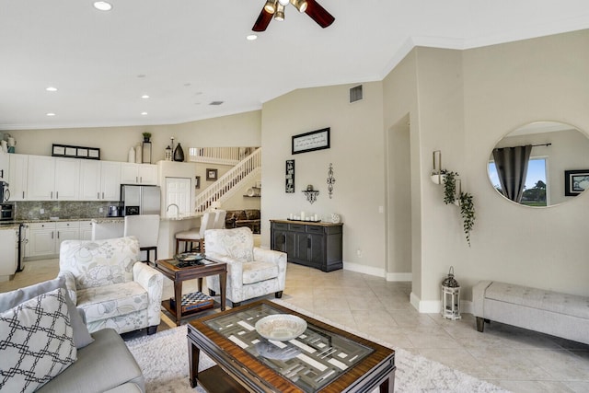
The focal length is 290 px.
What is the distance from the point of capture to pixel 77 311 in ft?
6.06

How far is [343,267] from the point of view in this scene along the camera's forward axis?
5.46 metres

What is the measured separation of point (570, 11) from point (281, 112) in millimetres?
4717

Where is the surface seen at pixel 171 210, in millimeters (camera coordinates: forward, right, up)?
(7922, -3314, -372)

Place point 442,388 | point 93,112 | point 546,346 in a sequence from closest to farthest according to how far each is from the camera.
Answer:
point 442,388 → point 546,346 → point 93,112

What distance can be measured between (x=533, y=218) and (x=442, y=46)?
2.25 m

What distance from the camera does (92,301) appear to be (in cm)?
247

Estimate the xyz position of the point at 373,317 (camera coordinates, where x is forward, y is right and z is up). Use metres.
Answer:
(3.30, 0.88, -1.37)

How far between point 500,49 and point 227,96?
4.81m

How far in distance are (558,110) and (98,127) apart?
876 cm

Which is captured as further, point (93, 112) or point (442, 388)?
point (93, 112)

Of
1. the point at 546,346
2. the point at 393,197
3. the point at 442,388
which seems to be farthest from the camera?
the point at 393,197

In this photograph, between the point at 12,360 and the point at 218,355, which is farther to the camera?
the point at 218,355

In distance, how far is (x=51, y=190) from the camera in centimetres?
642

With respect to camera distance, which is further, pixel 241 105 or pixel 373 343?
pixel 241 105

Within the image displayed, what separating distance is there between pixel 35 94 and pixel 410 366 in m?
6.65

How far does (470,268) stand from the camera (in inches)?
137

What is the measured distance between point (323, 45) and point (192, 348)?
3894 millimetres

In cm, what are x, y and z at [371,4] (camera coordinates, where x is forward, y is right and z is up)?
(307, 80, 201)

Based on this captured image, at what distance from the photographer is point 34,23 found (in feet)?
10.0

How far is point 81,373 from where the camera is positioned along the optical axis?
1467mm

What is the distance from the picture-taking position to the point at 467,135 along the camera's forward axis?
3.52m

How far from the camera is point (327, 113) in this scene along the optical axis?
573 centimetres
